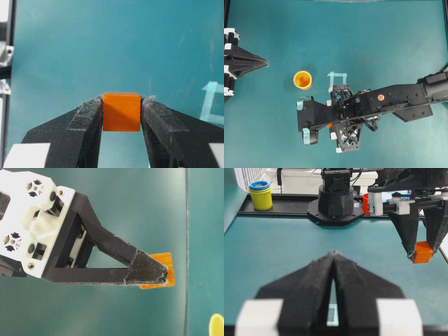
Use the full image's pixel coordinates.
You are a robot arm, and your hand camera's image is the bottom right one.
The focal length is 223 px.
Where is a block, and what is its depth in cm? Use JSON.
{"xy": [422, 252], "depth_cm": 31.7}
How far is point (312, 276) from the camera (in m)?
0.085
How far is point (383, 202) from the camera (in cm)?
29.9
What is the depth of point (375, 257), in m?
0.618
